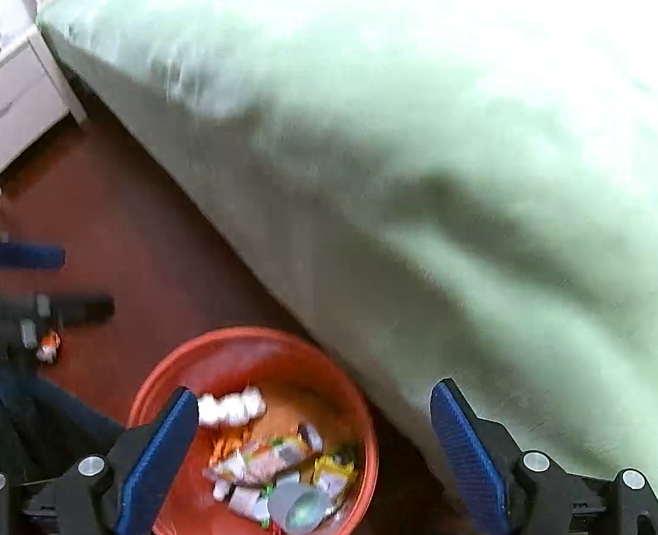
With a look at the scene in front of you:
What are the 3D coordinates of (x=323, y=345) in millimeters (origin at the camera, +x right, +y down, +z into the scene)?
(-5, 66, 313)

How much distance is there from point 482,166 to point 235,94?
144mm

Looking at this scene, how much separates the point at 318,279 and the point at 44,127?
1.555 metres

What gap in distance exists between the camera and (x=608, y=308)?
0.319 ft

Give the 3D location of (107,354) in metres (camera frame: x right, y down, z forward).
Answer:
(-0.454, 0.173, 0.652)

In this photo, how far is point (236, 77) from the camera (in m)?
0.192

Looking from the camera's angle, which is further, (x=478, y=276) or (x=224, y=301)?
(x=224, y=301)

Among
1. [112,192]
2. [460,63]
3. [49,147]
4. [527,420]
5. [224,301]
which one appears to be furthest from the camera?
[49,147]

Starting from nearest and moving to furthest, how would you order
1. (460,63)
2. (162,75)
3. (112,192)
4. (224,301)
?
1. (460,63)
2. (162,75)
3. (224,301)
4. (112,192)

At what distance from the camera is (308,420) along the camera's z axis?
1.397 ft

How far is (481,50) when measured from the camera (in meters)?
0.148

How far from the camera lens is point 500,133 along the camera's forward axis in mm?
121

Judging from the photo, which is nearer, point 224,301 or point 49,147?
point 224,301

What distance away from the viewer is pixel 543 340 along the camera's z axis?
111 millimetres

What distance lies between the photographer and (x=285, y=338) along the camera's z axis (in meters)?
0.336

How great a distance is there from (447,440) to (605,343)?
2.47 inches

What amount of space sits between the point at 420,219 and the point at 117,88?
48.0cm

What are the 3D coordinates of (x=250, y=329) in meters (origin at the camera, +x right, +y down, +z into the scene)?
(-0.074, 0.058, 0.342)

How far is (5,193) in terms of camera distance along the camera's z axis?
3.531ft

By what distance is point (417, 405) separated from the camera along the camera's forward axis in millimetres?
191

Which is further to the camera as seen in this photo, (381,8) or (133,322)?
(133,322)

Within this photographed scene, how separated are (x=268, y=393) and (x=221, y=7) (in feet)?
1.379

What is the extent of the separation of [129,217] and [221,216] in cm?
64.5
